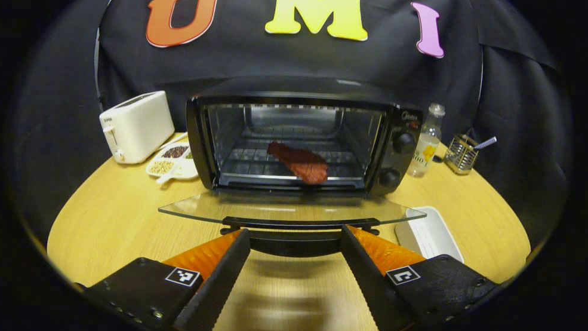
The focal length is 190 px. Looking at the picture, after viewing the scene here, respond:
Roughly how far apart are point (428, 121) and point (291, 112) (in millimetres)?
345

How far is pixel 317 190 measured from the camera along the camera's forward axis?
0.318m

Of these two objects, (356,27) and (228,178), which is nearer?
(228,178)

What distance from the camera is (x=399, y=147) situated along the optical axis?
0.256 metres

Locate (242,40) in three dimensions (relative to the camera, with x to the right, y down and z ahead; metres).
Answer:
(-0.173, -0.456, 0.477)

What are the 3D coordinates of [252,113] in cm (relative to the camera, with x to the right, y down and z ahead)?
(-10.9, -15.2, 47.3)

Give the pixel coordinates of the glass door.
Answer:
(291,210)

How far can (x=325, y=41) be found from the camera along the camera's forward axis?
502mm

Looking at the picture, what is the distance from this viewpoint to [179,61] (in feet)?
1.550

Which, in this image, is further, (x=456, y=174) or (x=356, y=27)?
(x=356, y=27)

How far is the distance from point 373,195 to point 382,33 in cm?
62.2

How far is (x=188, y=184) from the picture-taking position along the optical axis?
1.168ft

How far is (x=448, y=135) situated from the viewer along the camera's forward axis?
705mm

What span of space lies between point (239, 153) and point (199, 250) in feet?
0.933

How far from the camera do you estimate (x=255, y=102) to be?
228mm

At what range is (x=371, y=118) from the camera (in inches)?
11.23

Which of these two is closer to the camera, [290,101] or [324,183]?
[290,101]

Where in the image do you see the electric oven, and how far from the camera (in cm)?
(301, 142), 43.7 cm

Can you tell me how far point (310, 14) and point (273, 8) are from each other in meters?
0.128
